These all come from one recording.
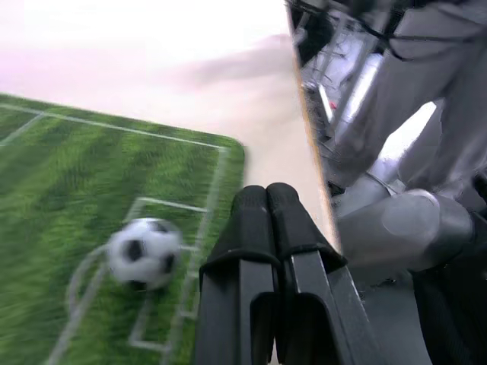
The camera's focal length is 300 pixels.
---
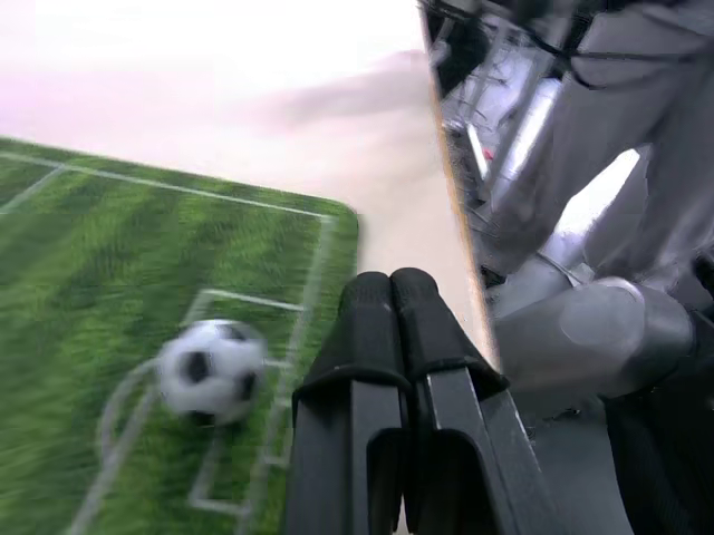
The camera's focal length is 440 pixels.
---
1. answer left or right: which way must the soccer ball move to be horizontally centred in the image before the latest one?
right
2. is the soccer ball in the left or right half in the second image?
left
